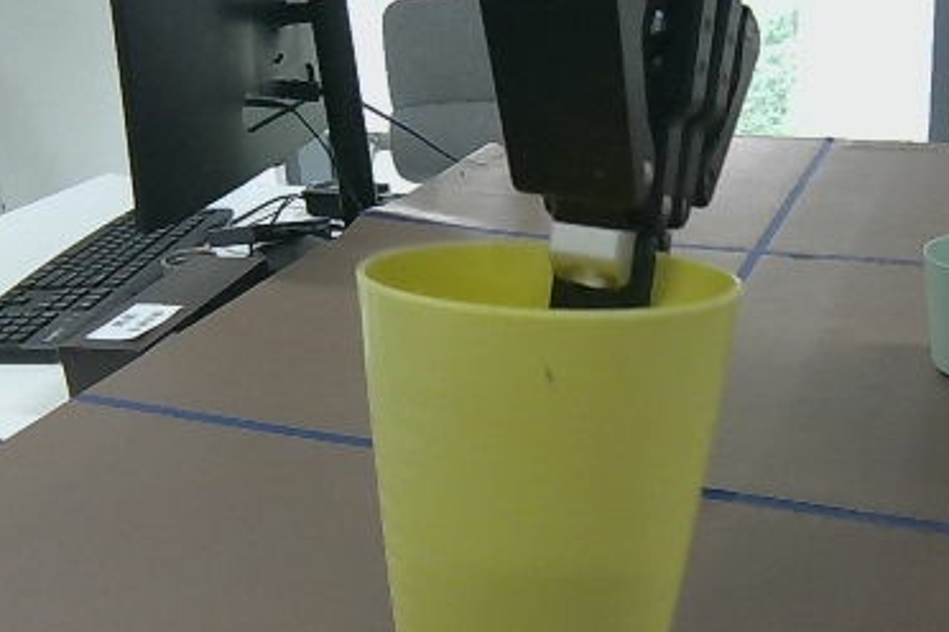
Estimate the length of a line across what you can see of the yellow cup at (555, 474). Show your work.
Real size: about 7.2 cm
Edge pixels: (378, 474), (702, 474)
Apparent size = 702 - 378 = 324 px
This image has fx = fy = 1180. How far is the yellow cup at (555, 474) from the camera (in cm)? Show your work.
Distance from the camera = focal length * real size / apparent size = 1180 * 7.2 / 324 = 26.2 cm
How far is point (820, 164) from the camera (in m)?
1.280
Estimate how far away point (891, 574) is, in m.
0.603
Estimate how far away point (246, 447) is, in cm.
75.1
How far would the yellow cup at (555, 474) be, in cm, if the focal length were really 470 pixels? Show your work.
Distance from the camera = focal length * real size / apparent size = 470 * 7.2 / 324 = 10.4 cm
